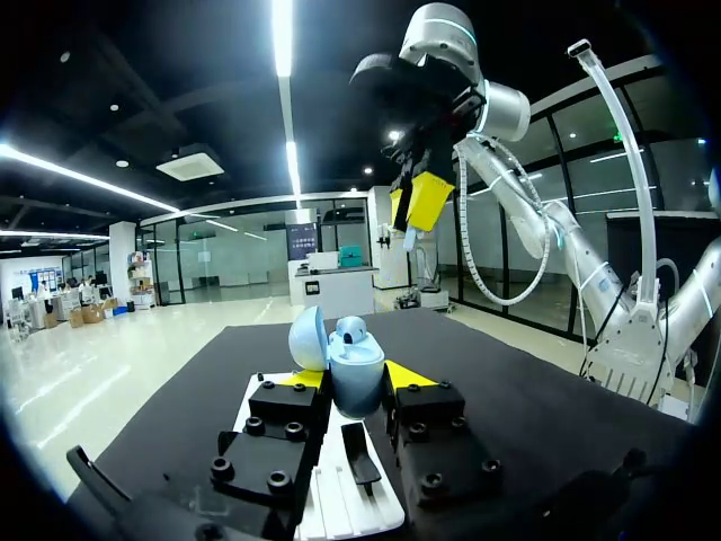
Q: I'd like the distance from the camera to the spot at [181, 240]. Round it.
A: Around 4.2 meters
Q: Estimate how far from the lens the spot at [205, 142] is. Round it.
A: Around 2.3 meters
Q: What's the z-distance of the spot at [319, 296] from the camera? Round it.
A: Around 2.5 meters
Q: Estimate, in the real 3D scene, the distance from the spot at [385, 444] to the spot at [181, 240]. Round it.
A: Around 5.9 meters
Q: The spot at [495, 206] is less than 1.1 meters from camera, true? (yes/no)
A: No
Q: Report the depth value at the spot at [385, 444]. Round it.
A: Around 0.2 meters
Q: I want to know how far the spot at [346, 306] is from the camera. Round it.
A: Around 2.6 meters
